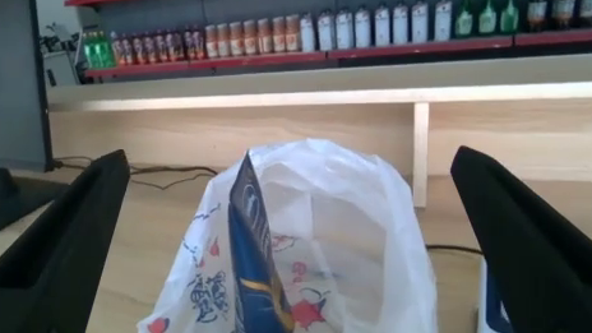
Pixel (221, 151) lies at roughly 803 mm from the camera.
The distance between the camera and pixel (276, 40) comes out to 2292 mm.
Of pixel (513, 140) and pixel (306, 163), the camera is farther from pixel (513, 140).
From the lens, pixel (177, 32) is about 2439 mm away.
Of the pair pixel (579, 192) and pixel (277, 26), the one farther out is pixel (277, 26).
